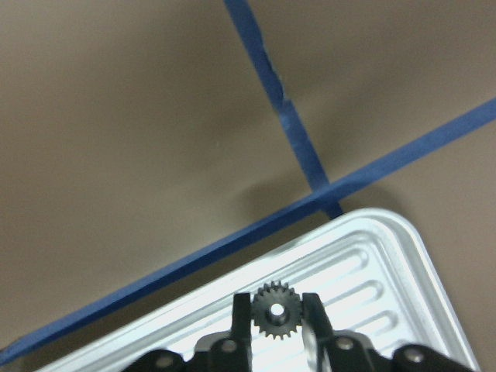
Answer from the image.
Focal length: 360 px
<question>Would a 4.6 cm slot accommodate the bearing gear at <276, 306> widthwise? Return a boolean.</question>
<answer>True</answer>
